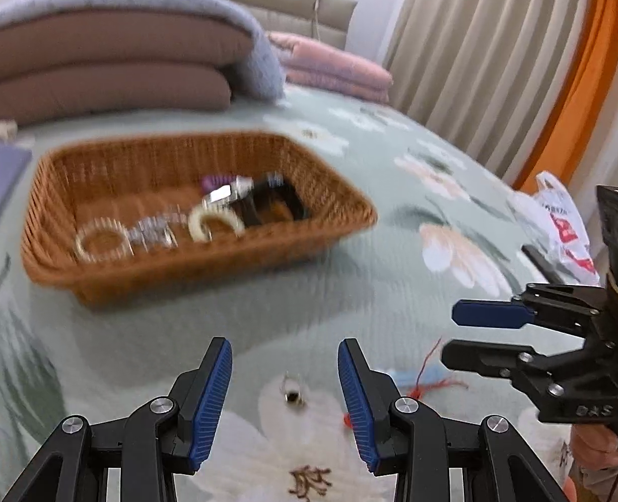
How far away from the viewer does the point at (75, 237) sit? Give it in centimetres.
20.4 centimetres.
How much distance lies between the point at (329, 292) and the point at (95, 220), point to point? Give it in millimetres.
225 millimetres.
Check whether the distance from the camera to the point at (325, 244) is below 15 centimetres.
No.
